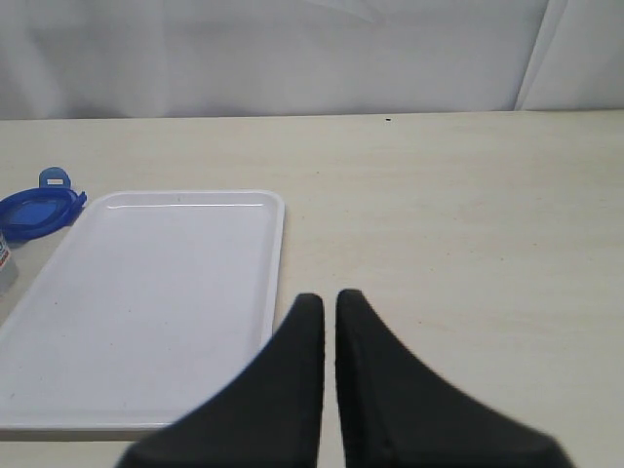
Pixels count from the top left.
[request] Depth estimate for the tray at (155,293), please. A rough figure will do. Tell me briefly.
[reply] The camera sees the tray at (155,293) at a depth of 40 cm.
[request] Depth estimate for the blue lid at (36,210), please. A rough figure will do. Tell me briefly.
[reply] The camera sees the blue lid at (36,210) at a depth of 49 cm.
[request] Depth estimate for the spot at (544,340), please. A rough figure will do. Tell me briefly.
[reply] The camera sees the spot at (544,340) at a depth of 36 cm.
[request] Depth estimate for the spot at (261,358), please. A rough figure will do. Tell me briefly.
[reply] The camera sees the spot at (261,358) at a depth of 8 cm.
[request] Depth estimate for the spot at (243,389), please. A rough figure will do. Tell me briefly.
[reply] The camera sees the spot at (243,389) at a depth of 7 cm.
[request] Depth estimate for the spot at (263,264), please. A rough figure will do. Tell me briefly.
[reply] The camera sees the spot at (263,264) at a depth of 43 cm.
